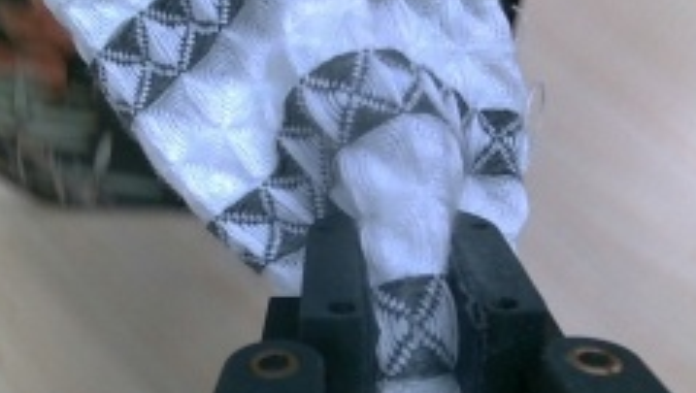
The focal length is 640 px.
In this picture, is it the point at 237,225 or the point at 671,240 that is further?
the point at 671,240

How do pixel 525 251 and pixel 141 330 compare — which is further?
pixel 525 251

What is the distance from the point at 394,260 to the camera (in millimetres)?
89

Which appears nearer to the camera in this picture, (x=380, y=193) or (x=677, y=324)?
(x=380, y=193)

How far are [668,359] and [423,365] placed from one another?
0.19 meters

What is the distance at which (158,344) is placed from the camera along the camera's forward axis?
21.5cm

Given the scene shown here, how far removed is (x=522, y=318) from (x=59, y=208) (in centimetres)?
20.3

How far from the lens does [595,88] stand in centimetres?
28.6

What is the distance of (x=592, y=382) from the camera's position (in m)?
0.07

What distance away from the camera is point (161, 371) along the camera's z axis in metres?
0.21

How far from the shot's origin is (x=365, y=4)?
0.11 m

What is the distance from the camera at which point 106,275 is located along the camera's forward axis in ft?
0.73

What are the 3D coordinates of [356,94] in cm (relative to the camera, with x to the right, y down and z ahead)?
(0.1, -1.5, 9.6)

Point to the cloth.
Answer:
(310, 65)

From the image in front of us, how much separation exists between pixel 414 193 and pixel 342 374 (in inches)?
1.18

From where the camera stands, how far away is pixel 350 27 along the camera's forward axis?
0.332 ft

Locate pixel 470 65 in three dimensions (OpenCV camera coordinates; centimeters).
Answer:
(2.2, -2.3, 11.4)

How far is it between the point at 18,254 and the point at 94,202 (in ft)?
0.11
